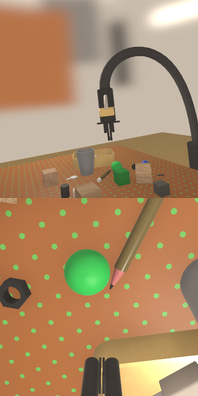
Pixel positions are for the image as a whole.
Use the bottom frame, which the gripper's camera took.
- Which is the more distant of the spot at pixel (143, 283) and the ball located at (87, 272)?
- The farther one is the spot at pixel (143, 283).
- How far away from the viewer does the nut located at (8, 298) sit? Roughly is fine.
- Maybe 22 centimeters.
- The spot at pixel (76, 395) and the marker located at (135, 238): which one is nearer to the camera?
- The marker located at (135, 238) sits closer.
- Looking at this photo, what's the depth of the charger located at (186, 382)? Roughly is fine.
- The charger located at (186, 382) sits about 22 centimeters away.
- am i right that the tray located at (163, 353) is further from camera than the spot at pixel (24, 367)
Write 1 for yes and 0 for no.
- 0
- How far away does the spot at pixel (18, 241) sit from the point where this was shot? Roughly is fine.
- Around 21 centimeters.
